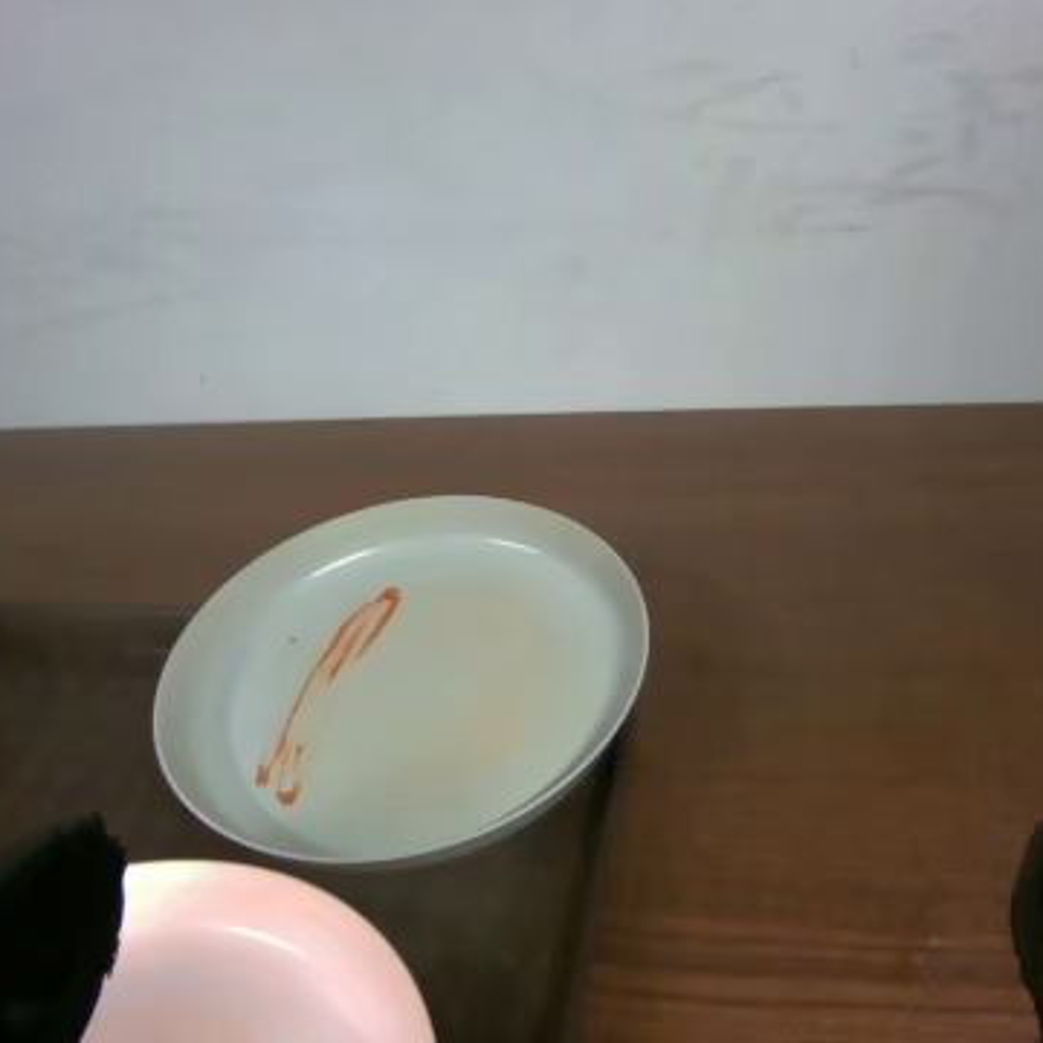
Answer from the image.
Query: The brown tray located at (44, 763) is fixed in place; which horizontal direction should the white plate located at (401, 682) be shifted to reach it?
Result: Left.
Query: From this view, does the white plate located at (401, 682) appear wider than 8 cm?
Result: Yes.
